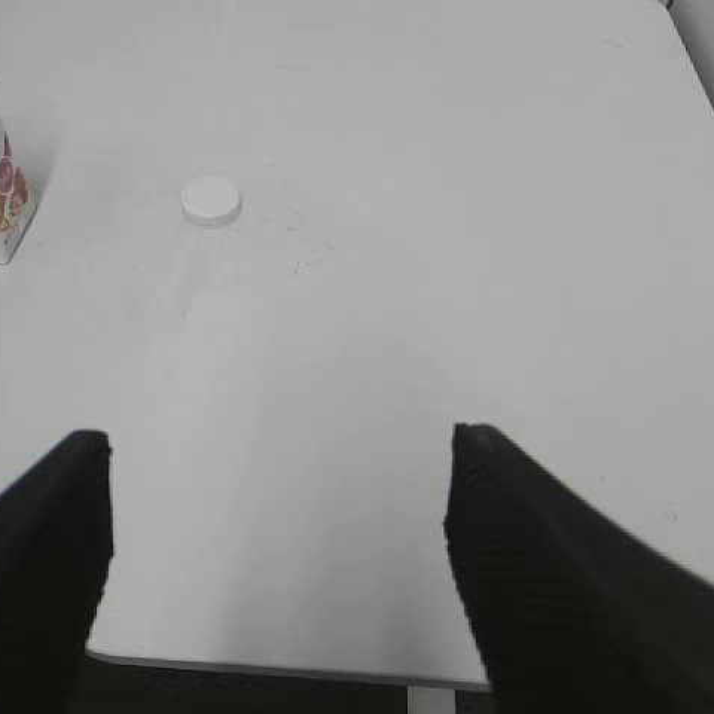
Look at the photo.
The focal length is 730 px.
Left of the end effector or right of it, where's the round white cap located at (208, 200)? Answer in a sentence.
Compared with the jaws, the round white cap located at (208, 200) is off to the left.
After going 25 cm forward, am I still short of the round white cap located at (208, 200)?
Yep.
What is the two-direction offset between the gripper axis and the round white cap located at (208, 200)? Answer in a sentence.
Aligning the claw with the round white cap located at (208, 200) in the gripper's frame takes 4.3 cm left and 4.9 cm down.
